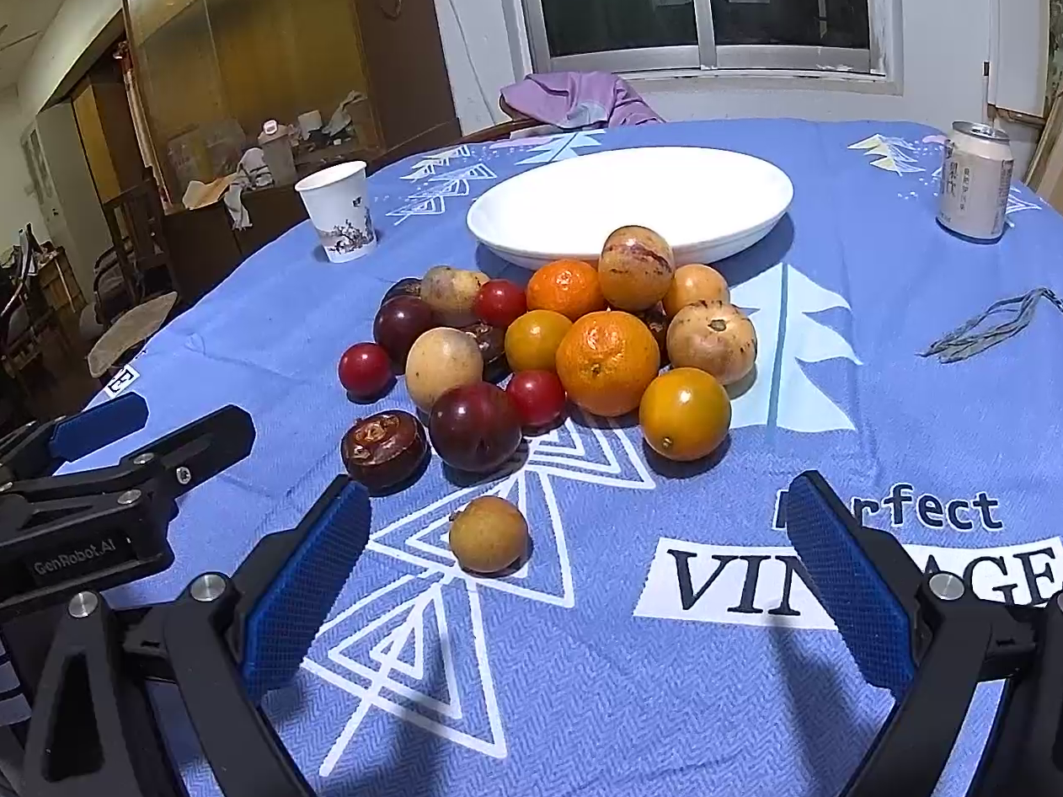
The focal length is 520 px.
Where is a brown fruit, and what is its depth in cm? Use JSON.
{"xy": [710, 337], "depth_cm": 23.4}
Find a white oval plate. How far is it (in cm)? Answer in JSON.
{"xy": [710, 200], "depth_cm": 43.3}
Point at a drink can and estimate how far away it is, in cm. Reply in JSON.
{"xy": [977, 166], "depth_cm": 30.2}
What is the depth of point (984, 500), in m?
0.156
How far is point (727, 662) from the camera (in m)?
0.133
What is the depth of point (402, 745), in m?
0.117
